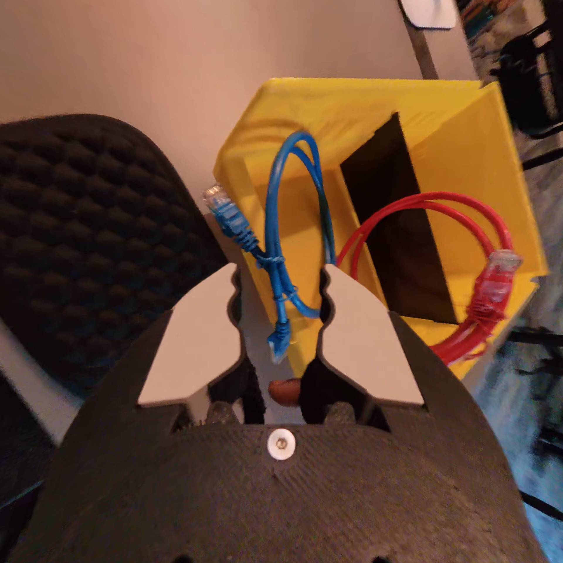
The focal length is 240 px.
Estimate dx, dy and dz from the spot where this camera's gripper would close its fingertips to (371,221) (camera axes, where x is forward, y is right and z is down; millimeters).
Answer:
(67, 81, -46)

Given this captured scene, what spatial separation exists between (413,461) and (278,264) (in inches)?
4.14

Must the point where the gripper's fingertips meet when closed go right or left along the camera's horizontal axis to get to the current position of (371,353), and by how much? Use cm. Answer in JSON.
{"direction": "right", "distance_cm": 2.9}

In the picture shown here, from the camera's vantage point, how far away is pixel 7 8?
0.490ft

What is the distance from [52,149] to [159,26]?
5.64 inches

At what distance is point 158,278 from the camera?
161 millimetres

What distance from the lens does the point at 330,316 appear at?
0.09 m

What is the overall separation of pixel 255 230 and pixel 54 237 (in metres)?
0.12

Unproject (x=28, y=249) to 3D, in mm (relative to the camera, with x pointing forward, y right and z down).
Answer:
(132, -141, -18)

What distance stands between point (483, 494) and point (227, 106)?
0.28m

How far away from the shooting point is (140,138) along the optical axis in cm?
16.3

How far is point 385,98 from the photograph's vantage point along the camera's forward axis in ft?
0.55

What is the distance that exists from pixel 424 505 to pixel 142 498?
0.05 meters

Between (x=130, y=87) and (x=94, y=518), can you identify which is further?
(x=130, y=87)

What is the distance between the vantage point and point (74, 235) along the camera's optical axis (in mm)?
141

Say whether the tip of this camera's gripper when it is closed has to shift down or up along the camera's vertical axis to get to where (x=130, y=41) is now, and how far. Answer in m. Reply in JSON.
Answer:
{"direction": "up", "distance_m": 0.175}

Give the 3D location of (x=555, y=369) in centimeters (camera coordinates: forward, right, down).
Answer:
(193.9, 224.9, 72.1)

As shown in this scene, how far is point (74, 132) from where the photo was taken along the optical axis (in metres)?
0.14

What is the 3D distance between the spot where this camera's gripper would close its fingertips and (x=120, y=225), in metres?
0.11

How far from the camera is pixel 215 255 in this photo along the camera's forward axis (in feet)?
0.60

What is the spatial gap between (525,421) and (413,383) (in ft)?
10.04

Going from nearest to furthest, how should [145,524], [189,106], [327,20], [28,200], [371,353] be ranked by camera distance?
[145,524], [371,353], [28,200], [189,106], [327,20]

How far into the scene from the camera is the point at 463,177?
11.15 inches

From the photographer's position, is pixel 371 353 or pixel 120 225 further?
pixel 120 225

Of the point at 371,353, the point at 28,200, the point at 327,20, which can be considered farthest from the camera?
the point at 327,20

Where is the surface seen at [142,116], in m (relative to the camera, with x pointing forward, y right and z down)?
(0.180, -0.106, -0.126)

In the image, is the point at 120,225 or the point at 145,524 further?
the point at 120,225
